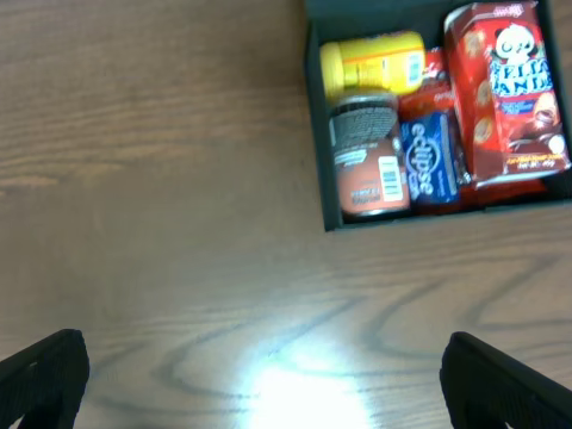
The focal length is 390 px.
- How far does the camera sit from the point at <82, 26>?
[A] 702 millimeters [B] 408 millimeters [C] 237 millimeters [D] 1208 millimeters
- [B]
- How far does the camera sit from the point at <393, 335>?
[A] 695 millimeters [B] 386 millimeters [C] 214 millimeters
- [B]
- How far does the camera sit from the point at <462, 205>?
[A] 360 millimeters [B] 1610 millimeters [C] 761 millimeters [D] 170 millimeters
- [A]
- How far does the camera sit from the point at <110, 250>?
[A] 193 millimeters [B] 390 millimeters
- [B]
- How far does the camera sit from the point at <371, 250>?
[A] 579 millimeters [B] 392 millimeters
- [B]
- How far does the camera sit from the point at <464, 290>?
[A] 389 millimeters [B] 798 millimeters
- [A]
